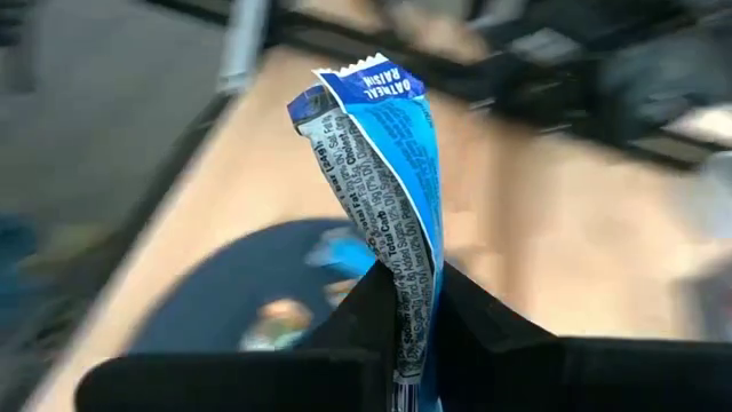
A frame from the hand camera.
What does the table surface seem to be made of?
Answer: It seems to be made of light-coloured wood.
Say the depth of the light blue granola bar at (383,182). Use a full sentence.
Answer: The camera is separated from the light blue granola bar at (383,182) by 8.3 cm.
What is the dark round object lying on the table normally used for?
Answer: Holding or serving food
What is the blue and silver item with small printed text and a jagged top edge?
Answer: A snack bar wrapper
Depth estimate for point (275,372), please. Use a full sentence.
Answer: From the viewpoint of this photo, point (275,372) is 3.5 cm away.
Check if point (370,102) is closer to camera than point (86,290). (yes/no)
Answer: Yes
